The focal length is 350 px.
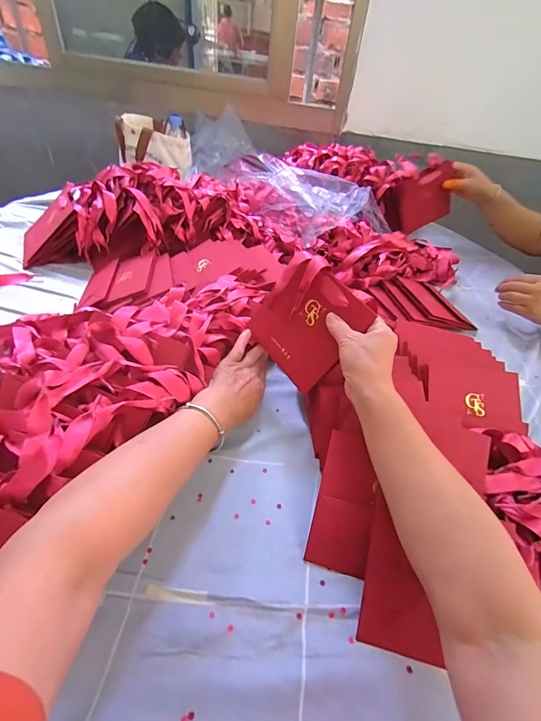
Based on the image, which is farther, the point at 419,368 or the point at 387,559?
the point at 419,368

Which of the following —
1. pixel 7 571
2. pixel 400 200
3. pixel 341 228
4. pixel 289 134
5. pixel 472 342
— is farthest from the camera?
pixel 289 134

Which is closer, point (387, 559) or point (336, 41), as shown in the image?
point (387, 559)

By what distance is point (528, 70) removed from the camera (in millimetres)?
1089

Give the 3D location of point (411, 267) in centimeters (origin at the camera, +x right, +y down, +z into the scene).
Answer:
(30.9, -20.4, 76.0)

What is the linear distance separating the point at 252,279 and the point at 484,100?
1157 millimetres

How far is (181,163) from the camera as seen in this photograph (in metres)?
0.978

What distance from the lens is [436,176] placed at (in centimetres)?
89.2

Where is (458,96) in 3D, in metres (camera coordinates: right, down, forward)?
(0.641, -0.900, 1.184)

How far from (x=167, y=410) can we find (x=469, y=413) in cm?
39.8

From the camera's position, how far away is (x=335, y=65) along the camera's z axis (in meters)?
1.591

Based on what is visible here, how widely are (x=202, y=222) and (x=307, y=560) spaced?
2.191 feet

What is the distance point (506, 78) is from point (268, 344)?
1324 mm

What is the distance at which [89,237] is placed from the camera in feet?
2.253

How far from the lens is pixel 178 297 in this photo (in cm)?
52.4

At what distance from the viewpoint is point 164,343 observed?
0.430 metres

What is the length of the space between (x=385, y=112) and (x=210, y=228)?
97.6 centimetres

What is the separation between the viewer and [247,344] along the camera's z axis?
0.507 metres

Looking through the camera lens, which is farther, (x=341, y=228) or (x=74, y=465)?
(x=341, y=228)

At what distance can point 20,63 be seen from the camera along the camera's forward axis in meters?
1.295

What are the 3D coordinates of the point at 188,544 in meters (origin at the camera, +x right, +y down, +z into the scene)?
(-0.086, 0.194, 0.364)

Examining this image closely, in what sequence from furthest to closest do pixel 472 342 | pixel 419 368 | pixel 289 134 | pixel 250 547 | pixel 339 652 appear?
pixel 289 134, pixel 472 342, pixel 419 368, pixel 250 547, pixel 339 652

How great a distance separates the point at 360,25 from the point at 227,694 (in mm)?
1465
